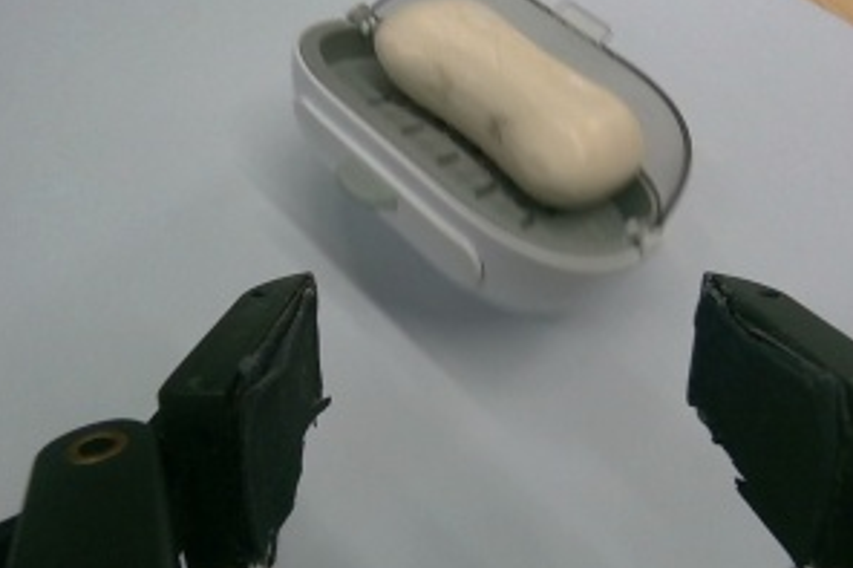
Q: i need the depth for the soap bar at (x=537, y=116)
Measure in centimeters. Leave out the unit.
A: 18.2
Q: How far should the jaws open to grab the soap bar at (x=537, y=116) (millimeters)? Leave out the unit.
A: 36
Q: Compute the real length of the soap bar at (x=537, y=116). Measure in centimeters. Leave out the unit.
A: 9.2
